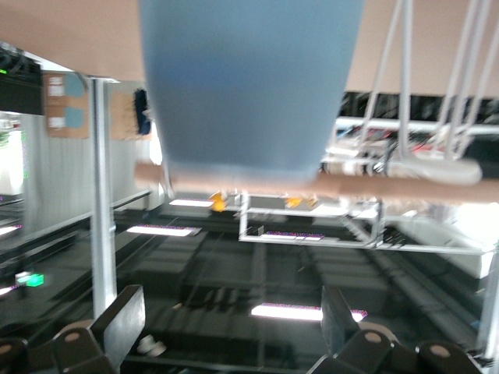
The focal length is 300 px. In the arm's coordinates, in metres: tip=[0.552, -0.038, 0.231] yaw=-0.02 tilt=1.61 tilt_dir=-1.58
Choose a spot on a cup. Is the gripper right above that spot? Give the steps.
Cup: pixel (249, 86)
Where the gripper would land: (239, 182)
Offset right in the picture ≈ 0.003 m
Offset up in the picture ≈ 0.013 m
Picture right, in the arm's axes = (cos(yaw), sin(yaw)) = (cos(-0.02), sin(-0.02)) = (1.000, -0.020)
Picture up, in the arm's axes = (-sin(yaw), cos(yaw)) = (0.020, 1.000)
Move = offset right × picture right + offset up × picture up = 0.003 × (1.000, -0.020) + 0.013 × (0.020, 1.000) = (0.003, 0.013) m
New position = tip + move = (0.552, -0.038) + (0.003, 0.013) = (0.555, -0.025) m
Distance to move = √(0.003² + 0.013²) = 0.013 m
Lined up (within 0.02 m)? 0.013 < 0.02, so yes
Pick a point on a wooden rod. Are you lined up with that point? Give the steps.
Wooden rod: pixel (405, 185)
Where the gripper would land: (239, 182)
Offset right in the picture ≈ 0.085 m
Offset up in the picture ≈ 0.004 m
Picture right, in the arm's axes = (cos(yaw), sin(yaw)) = (cos(-0.02), sin(-0.02)) = (1.000, -0.020)
Picture up, in the arm's axes = (-sin(yaw), cos(yaw)) = (0.020, 1.000)
Move = offset right × picture right + offset up × picture up = 0.085 × (1.000, -0.020) + 0.004 × (0.020, 1.000) = (0.085, 0.002) m
New position = tip + move = (0.552, -0.038) + (0.085, 0.002) = (0.637, -0.036) m
Distance to move = √(0.085² + 0.002²) = 0.085 m
Lined up (within 0.02 m)? 0.085 ≥ 0.02, so no
